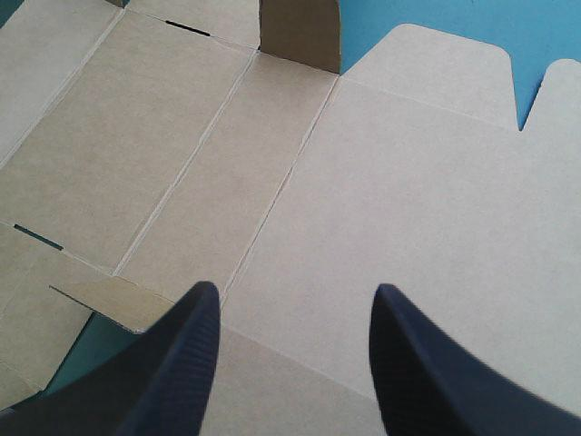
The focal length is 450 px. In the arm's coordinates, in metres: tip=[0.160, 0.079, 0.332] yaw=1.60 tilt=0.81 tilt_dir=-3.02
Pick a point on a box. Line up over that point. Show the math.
Box: pixel (408, 201)
Where the gripper would land: (319, 378)
Error right in the picture ≈ 0.082 m
Error up in the picture ≈ 0.150 m
Picture right, in the arm's axes = (cos(yaw), sin(yaw)) = (cos(1.60), sin(1.60)) = (-0.029, 1.000)
Picture up, in the arm's axes = (-sin(yaw), cos(yaw)) = (-1.000, -0.029)
Move = error right × picture right + error up × picture up = 0.082 × (-0.029, 1.000) + 0.150 × (-1.000, -0.029) = (-0.152, 0.078) m
New position = tip + move = (0.160, 0.079) + (-0.152, 0.078) = (0.008, 0.157) m
Distance to move = √((-0.152)² + 0.078²) = 0.171 m
Lined up before moving (within 0.02 m)? 0.171 ≥ 0.02, so no
